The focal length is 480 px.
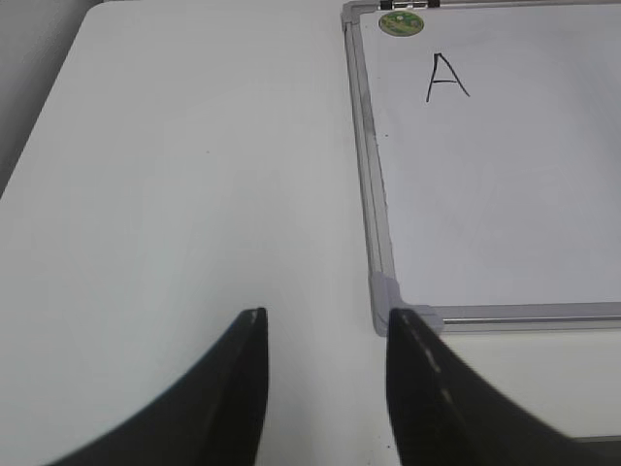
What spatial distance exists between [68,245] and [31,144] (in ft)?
0.476

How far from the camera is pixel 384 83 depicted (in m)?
0.529

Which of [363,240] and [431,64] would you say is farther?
[431,64]

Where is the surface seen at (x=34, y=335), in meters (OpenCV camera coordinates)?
(-0.209, 0.089, 0.364)

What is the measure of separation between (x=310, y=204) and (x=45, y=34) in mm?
412

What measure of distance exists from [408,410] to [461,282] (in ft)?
0.980

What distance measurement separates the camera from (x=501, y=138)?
47.3 cm

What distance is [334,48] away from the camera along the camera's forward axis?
579mm

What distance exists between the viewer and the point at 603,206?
420 mm

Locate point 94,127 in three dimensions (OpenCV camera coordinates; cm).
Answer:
(-22.5, -9.3, 50.2)

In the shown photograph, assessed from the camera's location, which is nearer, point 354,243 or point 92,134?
point 354,243

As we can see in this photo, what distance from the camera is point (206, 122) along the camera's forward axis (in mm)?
503

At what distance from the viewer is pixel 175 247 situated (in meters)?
0.410

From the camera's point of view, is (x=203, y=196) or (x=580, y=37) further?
(x=580, y=37)

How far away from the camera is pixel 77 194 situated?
0.447 m

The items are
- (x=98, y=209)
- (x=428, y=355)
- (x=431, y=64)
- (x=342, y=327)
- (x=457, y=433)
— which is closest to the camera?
(x=457, y=433)

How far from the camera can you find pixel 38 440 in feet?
1.047

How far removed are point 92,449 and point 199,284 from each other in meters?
0.330

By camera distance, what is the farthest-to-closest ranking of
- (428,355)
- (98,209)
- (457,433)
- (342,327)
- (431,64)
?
(431,64), (98,209), (342,327), (428,355), (457,433)

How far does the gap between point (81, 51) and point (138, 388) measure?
1.425 ft

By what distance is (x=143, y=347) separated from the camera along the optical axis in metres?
0.357

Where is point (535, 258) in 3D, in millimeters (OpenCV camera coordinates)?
(182, 34, 390)

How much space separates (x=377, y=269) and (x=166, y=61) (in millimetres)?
368
